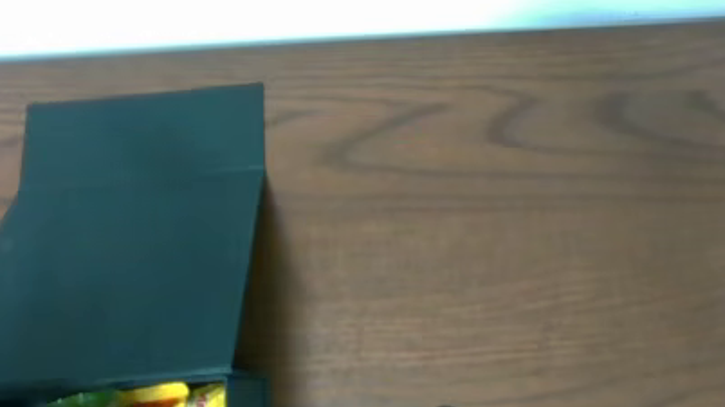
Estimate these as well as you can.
the spot at (x=451, y=319) distance to camera ... 42.8 centimetres
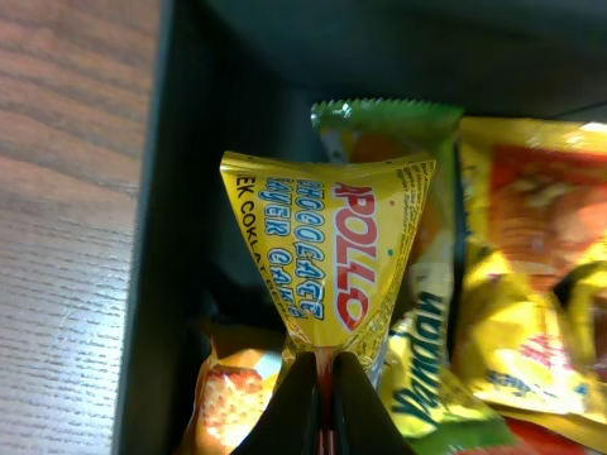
the spot at (x=61, y=421) distance to camera ... 17.4 centimetres
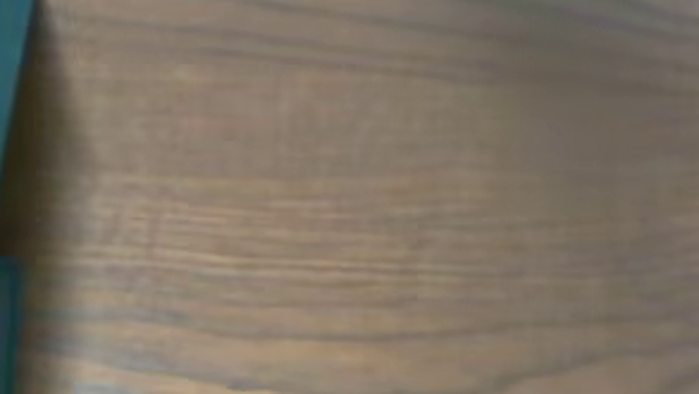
the spot at (x=232, y=239) distance to camera ... 40.2 centimetres
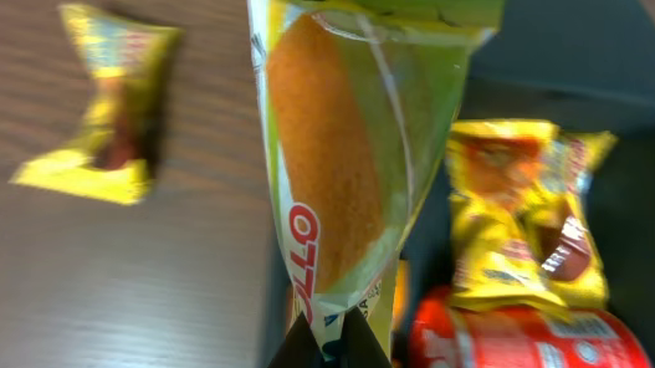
the spot at (x=3, y=93) distance to camera ... 22.0 centimetres
